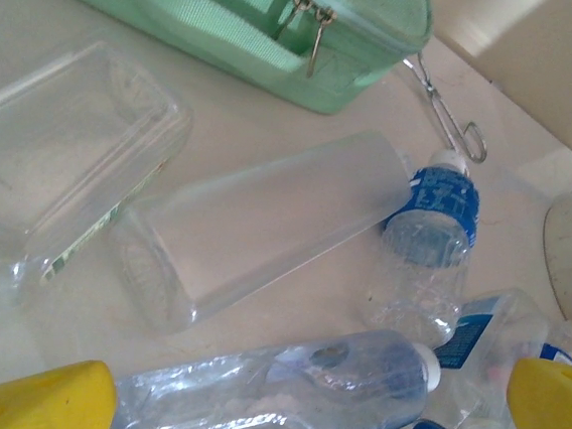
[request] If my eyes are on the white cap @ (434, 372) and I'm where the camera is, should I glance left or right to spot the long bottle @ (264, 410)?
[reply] left
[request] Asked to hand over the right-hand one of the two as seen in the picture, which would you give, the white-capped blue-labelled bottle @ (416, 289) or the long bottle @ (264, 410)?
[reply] the white-capped blue-labelled bottle
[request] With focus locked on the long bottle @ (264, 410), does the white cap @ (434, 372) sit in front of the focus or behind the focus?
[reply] behind the focus
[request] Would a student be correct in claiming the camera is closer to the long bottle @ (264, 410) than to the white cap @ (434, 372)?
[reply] yes
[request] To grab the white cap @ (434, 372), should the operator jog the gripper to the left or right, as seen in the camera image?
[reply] right
